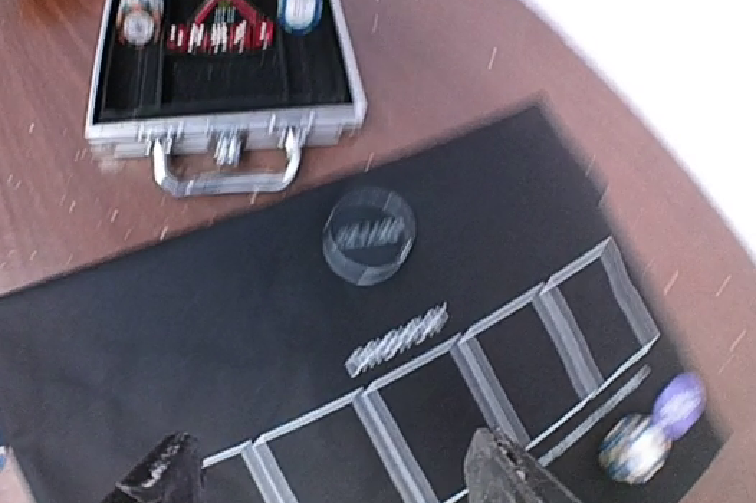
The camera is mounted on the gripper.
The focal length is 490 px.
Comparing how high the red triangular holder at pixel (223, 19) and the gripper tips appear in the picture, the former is higher.
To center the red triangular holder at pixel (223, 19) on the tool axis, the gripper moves 0.095m left and 0.070m up.
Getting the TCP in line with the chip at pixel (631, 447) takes 0.212m right and 0.181m down.
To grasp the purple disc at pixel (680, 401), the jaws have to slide right.
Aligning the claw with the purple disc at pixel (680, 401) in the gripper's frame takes 0.287m right and 0.188m down.
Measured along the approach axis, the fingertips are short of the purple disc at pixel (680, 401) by 0.150m.
